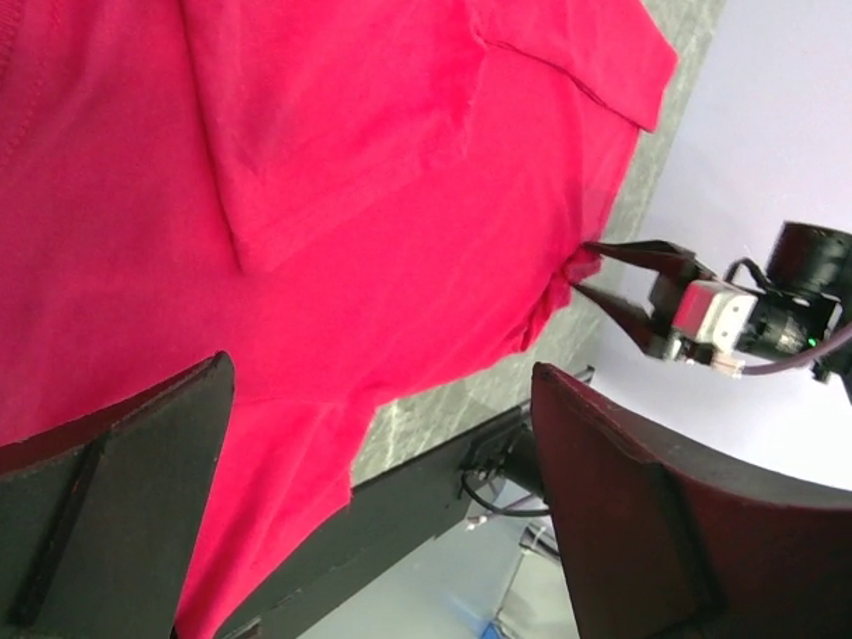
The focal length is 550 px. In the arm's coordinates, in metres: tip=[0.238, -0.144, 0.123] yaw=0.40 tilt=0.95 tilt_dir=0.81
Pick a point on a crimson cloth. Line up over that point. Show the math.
Crimson cloth: pixel (337, 177)
Where the gripper would land: (161, 257)
Offset right in the picture ≈ 0.091 m
Offset up in the picture ≈ 0.009 m
Picture right, in the arm's axes = (cos(yaw), sin(yaw)) = (cos(0.40), sin(0.40)) = (0.921, 0.389)
Picture up, in the arm's axes = (-sin(yaw), cos(yaw)) = (-0.389, 0.921)
Move = offset right × picture right + offset up × picture up = 0.091 × (0.921, 0.389) + 0.009 × (-0.389, 0.921) = (0.080, 0.044) m
New position = tip + move = (0.238, -0.144) + (0.080, 0.044) = (0.318, -0.100) m
Length of the move = √(0.080² + 0.044²) = 0.091 m
Lined up already (within 0.02 m)? 0.091 ≥ 0.02, so no
